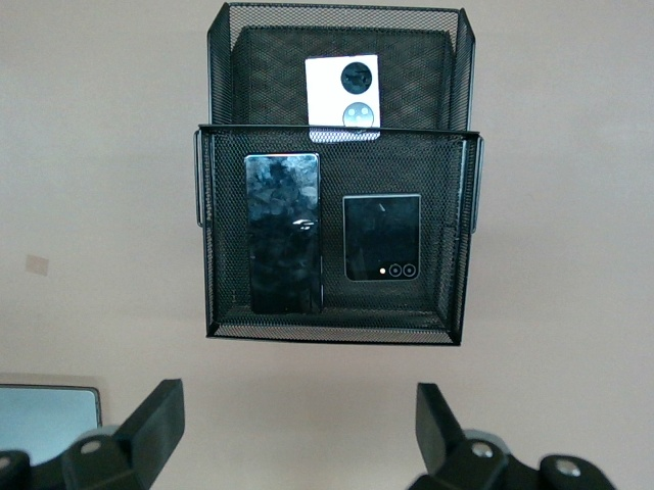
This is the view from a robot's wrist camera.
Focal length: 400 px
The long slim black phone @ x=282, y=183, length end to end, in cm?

16.3 cm.

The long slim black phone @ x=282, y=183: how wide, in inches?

2.8 in.

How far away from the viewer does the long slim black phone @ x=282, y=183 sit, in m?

0.393 m.

